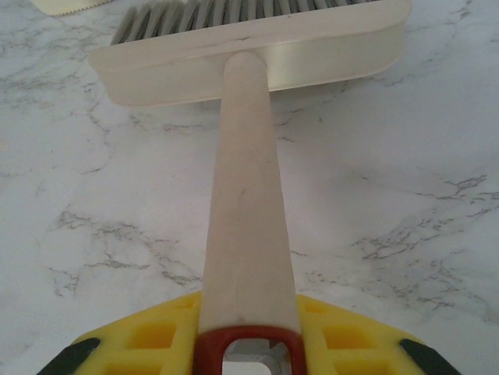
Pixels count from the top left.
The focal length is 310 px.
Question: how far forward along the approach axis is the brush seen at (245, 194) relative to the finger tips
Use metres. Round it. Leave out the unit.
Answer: 0.01

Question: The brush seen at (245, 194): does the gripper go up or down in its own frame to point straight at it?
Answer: up

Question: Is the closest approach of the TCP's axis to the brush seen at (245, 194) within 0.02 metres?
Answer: no

